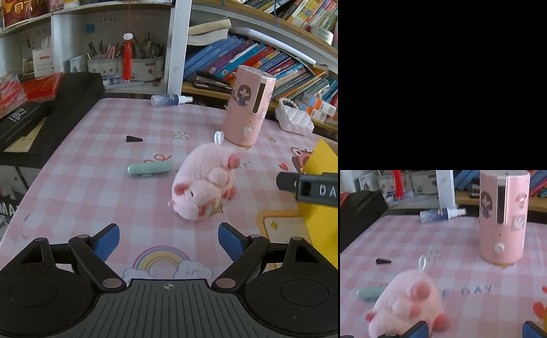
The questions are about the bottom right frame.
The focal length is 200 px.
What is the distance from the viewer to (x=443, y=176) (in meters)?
0.510

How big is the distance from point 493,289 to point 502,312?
48 millimetres

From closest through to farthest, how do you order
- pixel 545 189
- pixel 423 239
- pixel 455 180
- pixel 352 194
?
pixel 423 239 < pixel 545 189 < pixel 455 180 < pixel 352 194

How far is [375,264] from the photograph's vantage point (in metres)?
0.417

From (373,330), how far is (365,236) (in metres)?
0.359

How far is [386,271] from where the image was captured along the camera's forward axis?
0.393m

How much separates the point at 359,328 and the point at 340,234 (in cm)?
29.8

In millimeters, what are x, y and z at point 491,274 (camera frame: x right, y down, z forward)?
(83, 36, 348)

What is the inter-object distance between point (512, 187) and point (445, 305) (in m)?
0.205

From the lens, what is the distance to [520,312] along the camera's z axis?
27.3 centimetres

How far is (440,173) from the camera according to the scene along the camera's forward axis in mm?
507

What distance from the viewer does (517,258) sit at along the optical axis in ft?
1.195

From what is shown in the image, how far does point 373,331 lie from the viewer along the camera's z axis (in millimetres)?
229

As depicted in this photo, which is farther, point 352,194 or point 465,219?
point 352,194

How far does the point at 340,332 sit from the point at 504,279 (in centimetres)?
28.6

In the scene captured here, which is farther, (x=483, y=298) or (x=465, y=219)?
(x=465, y=219)

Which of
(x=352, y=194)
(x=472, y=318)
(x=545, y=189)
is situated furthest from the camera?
(x=352, y=194)

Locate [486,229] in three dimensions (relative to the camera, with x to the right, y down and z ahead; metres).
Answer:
(0.074, -0.043, 0.346)

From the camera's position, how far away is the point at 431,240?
46.5 centimetres

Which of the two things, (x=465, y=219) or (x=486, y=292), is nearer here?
(x=486, y=292)

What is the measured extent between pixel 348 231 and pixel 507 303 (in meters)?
0.438

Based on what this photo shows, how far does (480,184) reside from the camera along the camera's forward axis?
1.062 ft

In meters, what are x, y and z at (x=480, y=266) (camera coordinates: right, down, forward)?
(0.068, 0.023, 0.371)
